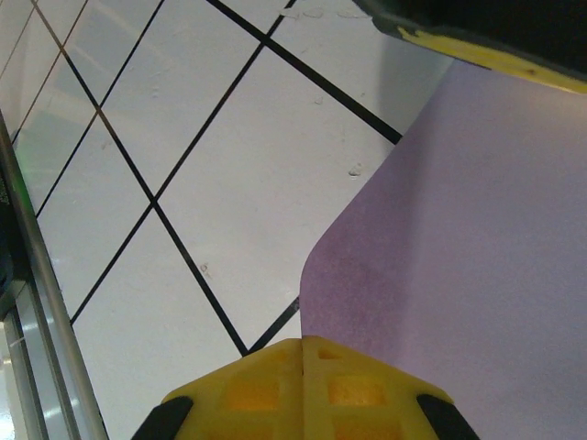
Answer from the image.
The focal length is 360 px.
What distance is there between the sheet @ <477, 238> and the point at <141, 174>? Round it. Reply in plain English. The distance separating the sheet @ <477, 238> and the point at <141, 174> is roughly 17cm.
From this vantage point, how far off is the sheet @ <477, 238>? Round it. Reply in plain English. The sheet @ <477, 238> lies at roughly 11cm from the camera.
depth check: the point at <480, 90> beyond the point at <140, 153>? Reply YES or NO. NO
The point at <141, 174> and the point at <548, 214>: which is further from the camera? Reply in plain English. Seen from the camera, of the point at <141, 174> and the point at <548, 214> the further one is the point at <141, 174>.
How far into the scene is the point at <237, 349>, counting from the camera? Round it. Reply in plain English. The distance between the camera and the point at <237, 349> comes out to 15cm.
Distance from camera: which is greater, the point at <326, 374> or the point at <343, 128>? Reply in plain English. Of the two, the point at <326, 374> and the point at <343, 128>, the farther is the point at <343, 128>.
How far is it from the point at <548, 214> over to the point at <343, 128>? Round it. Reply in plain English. The actual distance between the point at <548, 214> and the point at <343, 128> is close to 7cm.
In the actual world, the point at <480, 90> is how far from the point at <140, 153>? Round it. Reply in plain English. The distance separating the point at <480, 90> and the point at <140, 153> is roughly 18cm.
